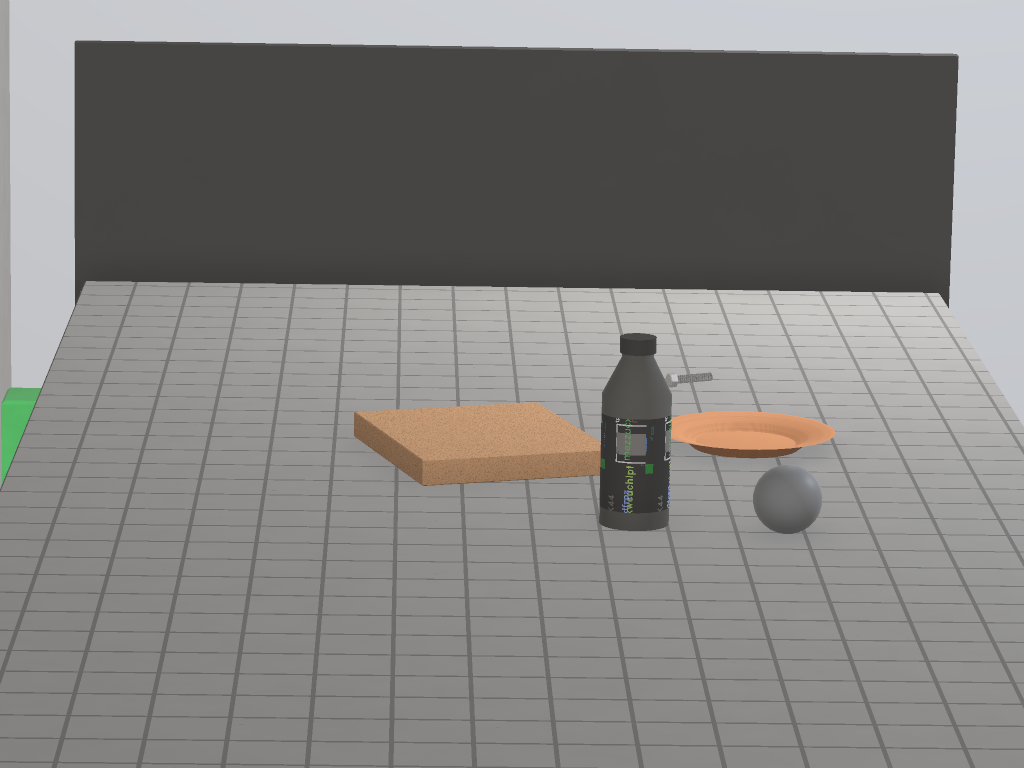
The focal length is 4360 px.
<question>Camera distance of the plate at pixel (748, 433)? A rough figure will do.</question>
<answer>~3.9 m</answer>
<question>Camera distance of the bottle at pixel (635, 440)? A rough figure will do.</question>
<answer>~3.5 m</answer>
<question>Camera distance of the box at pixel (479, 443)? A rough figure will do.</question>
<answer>~3.8 m</answer>
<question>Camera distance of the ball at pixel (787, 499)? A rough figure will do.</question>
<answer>~3.5 m</answer>
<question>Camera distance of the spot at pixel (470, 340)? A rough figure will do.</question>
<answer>~4.3 m</answer>
